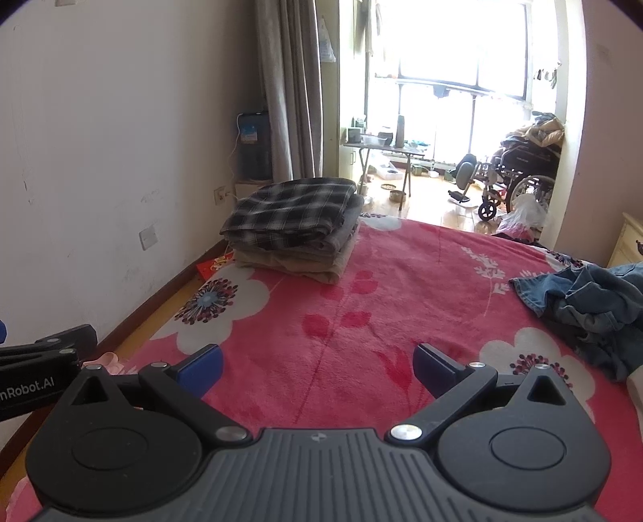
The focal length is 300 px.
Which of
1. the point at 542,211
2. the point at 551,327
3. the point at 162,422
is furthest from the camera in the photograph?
the point at 542,211

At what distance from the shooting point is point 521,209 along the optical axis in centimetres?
154.7

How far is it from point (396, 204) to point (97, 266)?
200.0cm

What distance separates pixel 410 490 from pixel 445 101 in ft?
10.64

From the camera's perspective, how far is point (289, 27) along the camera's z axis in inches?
44.47

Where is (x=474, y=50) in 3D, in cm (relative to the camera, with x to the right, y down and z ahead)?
(152.3, -221.1, 201.7)

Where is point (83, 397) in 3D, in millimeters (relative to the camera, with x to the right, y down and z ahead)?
(-68, 35, 62)

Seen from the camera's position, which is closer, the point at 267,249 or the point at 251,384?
the point at 251,384

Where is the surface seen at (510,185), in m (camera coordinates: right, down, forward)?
(1.330, -0.629, 1.710)

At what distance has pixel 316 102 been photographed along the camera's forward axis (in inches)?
55.75

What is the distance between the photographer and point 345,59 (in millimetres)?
1617

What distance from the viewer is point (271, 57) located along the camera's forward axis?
1.17m

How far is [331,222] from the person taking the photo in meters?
0.51

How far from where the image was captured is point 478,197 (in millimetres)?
2183

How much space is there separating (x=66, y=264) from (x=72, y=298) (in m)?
0.12

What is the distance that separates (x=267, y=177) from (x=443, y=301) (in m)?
1.24

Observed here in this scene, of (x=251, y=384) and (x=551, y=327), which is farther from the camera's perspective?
(x=551, y=327)

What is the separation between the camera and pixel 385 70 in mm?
2335

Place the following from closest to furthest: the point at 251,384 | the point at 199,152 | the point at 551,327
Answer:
1. the point at 251,384
2. the point at 551,327
3. the point at 199,152

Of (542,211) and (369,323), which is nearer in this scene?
(369,323)

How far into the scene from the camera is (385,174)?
8.567 feet

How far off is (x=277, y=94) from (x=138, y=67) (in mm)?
697

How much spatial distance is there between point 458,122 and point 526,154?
4.166ft
